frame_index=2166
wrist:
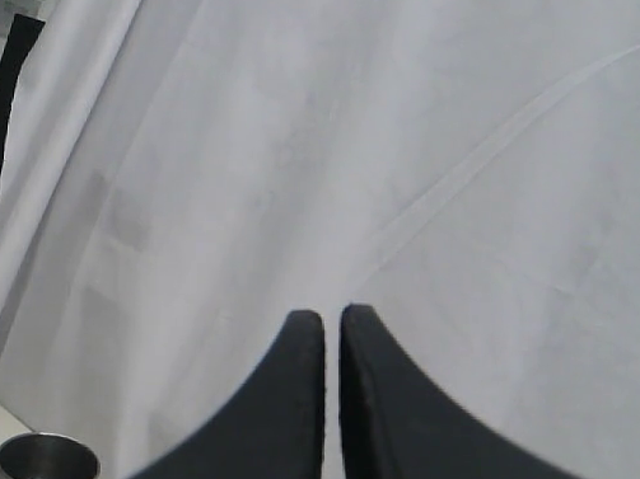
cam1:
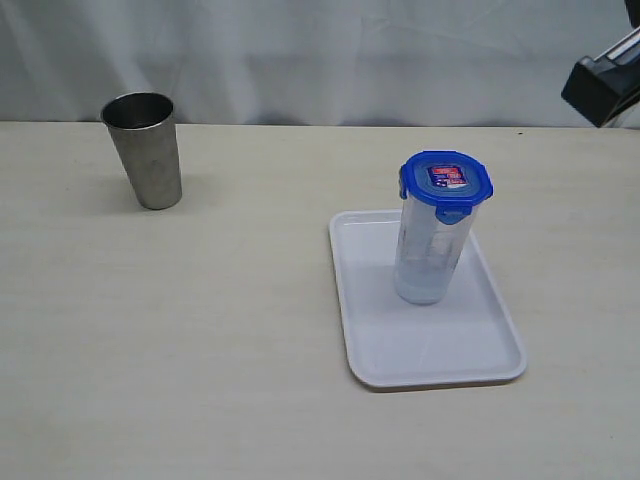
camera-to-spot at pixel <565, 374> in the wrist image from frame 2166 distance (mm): 547
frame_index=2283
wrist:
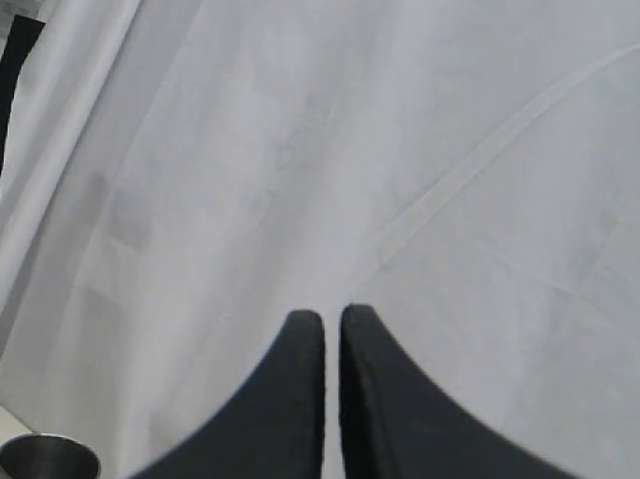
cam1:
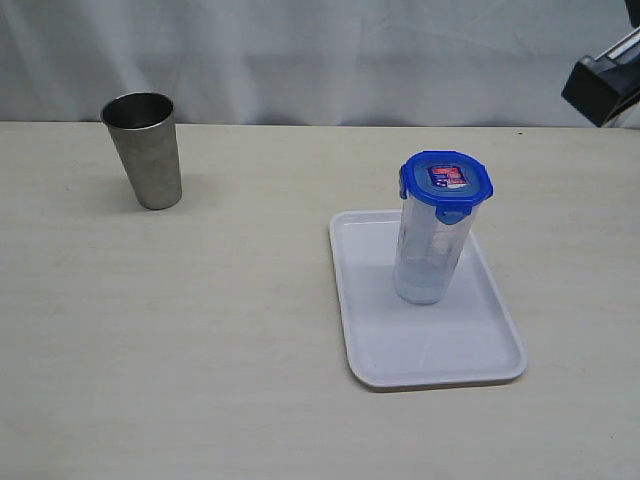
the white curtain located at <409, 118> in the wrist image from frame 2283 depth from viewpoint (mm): 623
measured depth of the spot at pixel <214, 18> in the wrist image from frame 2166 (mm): 757
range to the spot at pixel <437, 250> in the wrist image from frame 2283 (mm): 605
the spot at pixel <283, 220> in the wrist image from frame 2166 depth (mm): 697
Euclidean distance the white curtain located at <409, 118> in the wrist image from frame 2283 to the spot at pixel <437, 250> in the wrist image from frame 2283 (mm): 135
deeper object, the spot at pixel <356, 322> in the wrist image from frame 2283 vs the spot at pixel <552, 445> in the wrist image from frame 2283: spot at pixel <552, 445> in the wrist image from frame 2283
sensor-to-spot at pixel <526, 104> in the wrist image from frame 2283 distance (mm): 571
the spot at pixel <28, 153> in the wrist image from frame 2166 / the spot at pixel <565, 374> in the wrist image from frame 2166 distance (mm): 717
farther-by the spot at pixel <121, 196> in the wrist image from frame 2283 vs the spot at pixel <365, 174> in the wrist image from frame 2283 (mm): 181
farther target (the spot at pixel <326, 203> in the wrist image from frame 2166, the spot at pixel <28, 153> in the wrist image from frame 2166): spot at pixel <28, 153> in the wrist image from frame 2166
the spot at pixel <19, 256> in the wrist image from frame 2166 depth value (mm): 897
